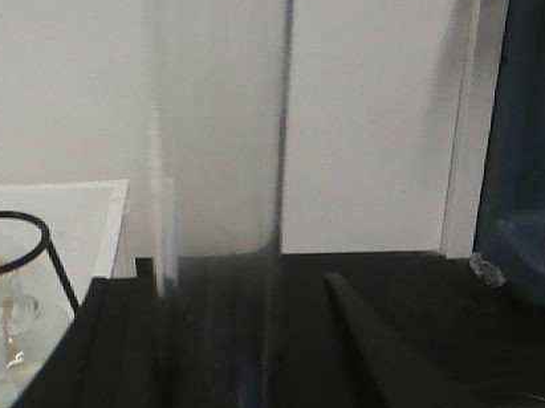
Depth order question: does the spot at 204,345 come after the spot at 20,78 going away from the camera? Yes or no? no
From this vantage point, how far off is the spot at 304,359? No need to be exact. ~92 mm
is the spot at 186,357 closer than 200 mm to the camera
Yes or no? yes
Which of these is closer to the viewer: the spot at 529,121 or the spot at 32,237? the spot at 32,237
